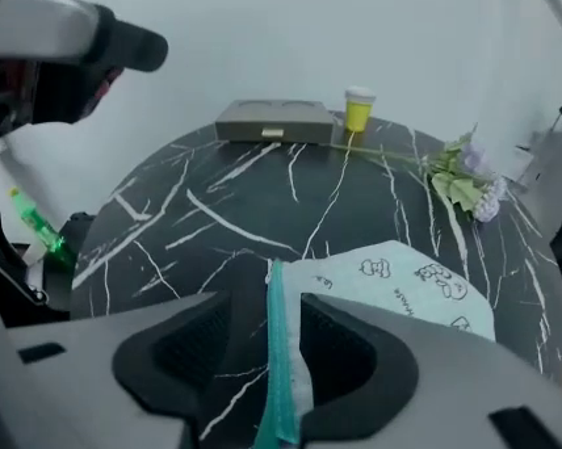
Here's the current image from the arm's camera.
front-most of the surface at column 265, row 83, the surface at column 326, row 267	the surface at column 326, row 267
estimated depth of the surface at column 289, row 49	41.9 centimetres
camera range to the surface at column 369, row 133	43.8 centimetres
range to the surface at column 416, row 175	31.4 centimetres
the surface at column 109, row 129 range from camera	47.3 centimetres
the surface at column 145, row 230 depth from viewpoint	21.8 centimetres
